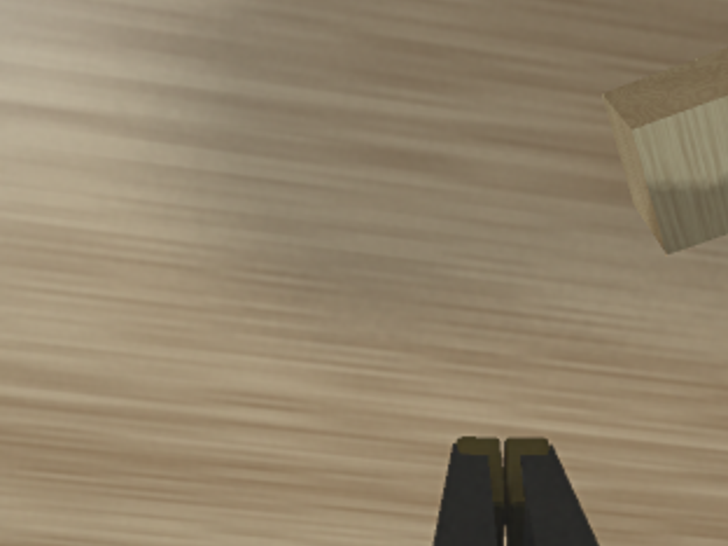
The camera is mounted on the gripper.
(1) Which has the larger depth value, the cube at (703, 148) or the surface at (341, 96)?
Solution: The surface at (341, 96).
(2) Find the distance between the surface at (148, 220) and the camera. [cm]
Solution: Maybe 26.5 cm.
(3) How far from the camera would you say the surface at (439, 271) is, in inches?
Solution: About 10.6 in from the camera.
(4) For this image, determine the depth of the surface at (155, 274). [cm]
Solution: 27.3 cm or so.
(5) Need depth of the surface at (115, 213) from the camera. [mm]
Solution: Estimated at 265 mm.
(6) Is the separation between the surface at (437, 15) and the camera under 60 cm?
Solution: Yes.
